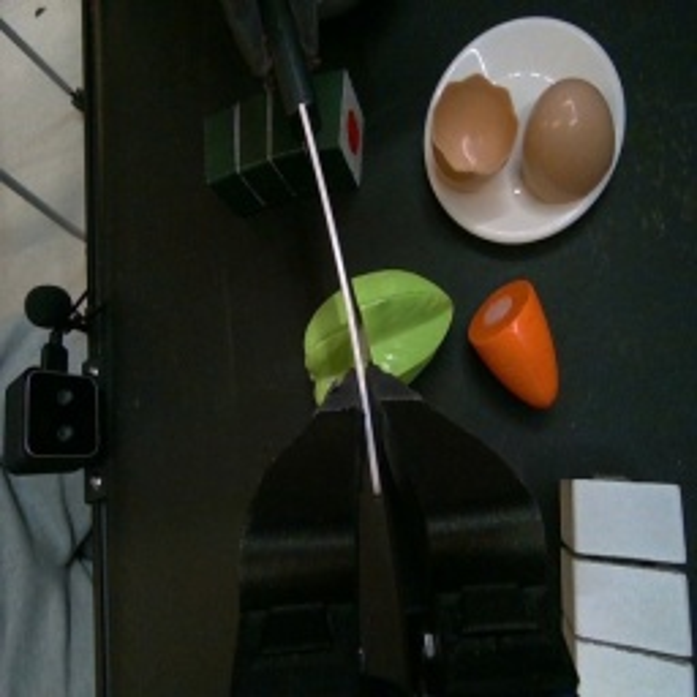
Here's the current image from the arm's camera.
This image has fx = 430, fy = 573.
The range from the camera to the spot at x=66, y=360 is twenty-nine centimetres.
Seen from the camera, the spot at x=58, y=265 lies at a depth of one hundred sixty-four centimetres.
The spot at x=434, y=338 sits twenty-one centimetres from the camera.
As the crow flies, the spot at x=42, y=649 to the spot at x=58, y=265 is one hundred fifty centimetres.
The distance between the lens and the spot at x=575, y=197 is twenty-one centimetres.
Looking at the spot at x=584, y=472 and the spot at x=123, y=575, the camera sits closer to the spot at x=584, y=472.
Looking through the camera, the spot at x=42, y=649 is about forty-six centimetres away.
